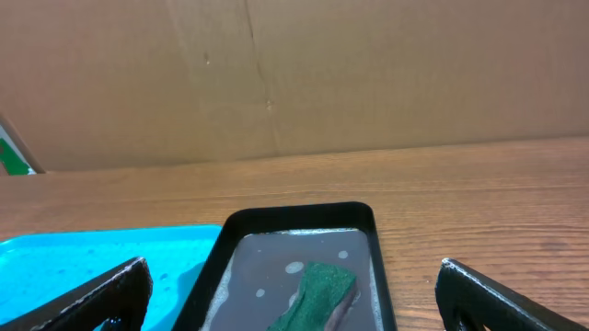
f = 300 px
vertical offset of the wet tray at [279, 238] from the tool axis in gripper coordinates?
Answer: Down 18 centimeters.
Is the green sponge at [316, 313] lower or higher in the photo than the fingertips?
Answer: Lower.
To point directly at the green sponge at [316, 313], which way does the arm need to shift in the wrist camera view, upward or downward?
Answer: Down.
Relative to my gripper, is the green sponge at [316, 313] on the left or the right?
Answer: Right.
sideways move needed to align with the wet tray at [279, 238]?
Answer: Left 2 centimeters.
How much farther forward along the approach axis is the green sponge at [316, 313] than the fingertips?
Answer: 12 centimeters.
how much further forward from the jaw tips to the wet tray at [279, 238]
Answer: 25 centimeters.
